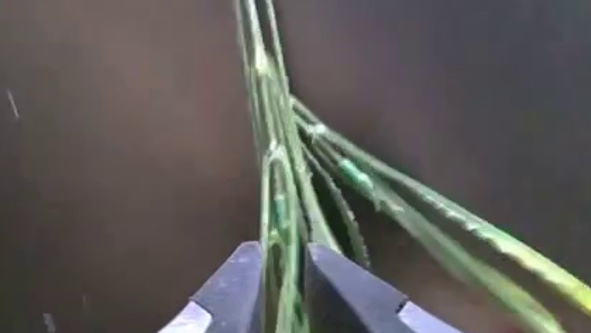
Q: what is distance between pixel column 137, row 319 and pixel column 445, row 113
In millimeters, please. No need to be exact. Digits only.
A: 136
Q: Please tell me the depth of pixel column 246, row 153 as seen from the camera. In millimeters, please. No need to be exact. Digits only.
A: 165
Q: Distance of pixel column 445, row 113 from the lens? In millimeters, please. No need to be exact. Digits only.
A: 157
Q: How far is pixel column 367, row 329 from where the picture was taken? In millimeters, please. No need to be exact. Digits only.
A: 67
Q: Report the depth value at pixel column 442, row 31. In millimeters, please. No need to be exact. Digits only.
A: 157
